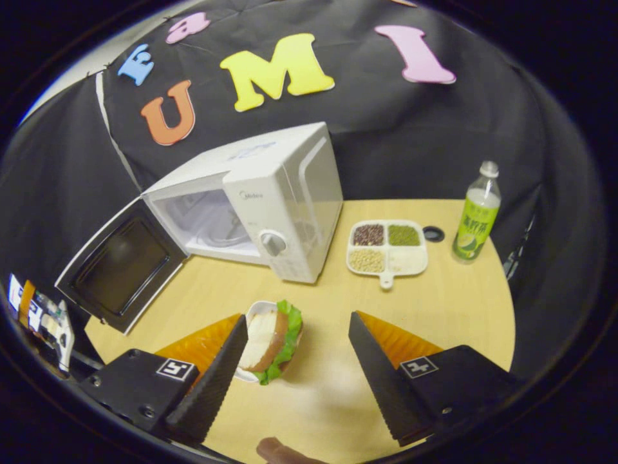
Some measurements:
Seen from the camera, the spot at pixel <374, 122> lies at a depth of 478 mm.
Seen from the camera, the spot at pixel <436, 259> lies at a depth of 362 mm.
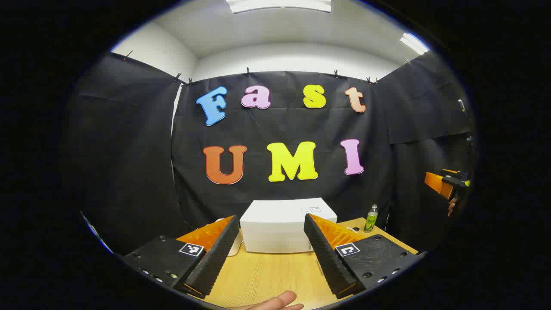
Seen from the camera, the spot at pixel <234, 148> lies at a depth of 914 mm.
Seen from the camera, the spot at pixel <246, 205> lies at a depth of 874 mm.
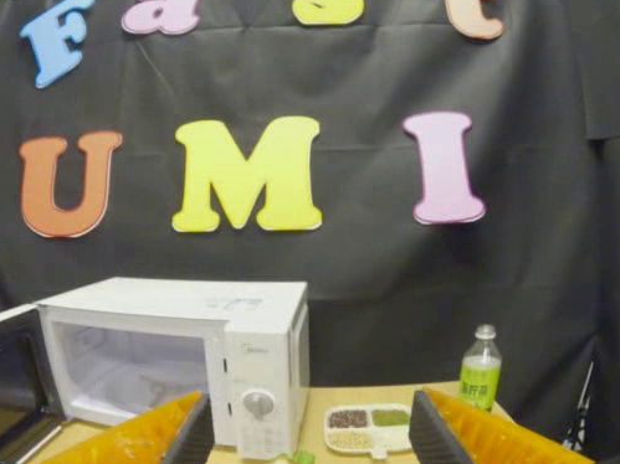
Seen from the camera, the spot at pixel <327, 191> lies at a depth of 919 mm.
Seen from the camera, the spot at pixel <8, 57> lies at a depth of 796 mm.
